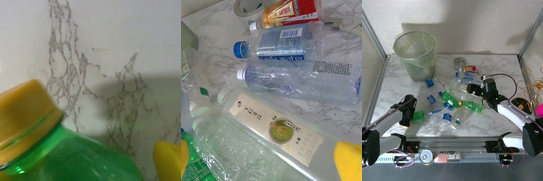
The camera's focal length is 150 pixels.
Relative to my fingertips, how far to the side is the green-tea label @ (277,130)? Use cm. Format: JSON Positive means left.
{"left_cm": -1.8}
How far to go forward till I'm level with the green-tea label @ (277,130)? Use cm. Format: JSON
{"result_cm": 6.6}
